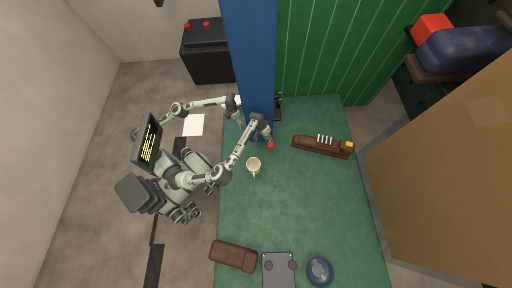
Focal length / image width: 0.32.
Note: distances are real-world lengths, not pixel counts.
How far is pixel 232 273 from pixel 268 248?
242 millimetres

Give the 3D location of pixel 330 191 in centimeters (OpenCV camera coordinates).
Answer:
(48.4, 30.8, 117.0)

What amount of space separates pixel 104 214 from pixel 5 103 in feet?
4.282

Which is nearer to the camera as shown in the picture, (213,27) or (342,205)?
(342,205)

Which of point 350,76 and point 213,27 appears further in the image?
point 213,27

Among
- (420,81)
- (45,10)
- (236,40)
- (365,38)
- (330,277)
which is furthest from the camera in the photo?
(45,10)

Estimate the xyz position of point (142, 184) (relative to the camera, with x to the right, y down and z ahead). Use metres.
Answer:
(-0.724, 0.258, 1.150)

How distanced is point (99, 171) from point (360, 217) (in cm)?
272.2

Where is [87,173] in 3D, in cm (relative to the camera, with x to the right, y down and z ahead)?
(-201.3, 35.2, 215.4)

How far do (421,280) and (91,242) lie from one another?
10.208 ft

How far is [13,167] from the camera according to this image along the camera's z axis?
161.9 cm

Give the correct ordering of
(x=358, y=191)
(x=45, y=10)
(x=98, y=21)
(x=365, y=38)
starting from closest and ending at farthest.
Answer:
(x=365, y=38), (x=358, y=191), (x=45, y=10), (x=98, y=21)

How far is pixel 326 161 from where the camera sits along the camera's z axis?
4.112 feet

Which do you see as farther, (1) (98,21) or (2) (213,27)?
(1) (98,21)

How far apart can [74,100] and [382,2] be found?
308.9 cm

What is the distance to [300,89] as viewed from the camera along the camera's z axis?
142.1 centimetres

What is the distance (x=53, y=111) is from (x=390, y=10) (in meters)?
3.065

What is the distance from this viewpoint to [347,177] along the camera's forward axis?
119.9cm

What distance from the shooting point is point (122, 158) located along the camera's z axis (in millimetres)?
2205

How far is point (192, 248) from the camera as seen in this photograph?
1.756 metres

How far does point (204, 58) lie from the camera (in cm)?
217.2

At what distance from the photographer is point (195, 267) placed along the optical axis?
1689 millimetres

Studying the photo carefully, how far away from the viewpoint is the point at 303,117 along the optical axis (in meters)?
1.409
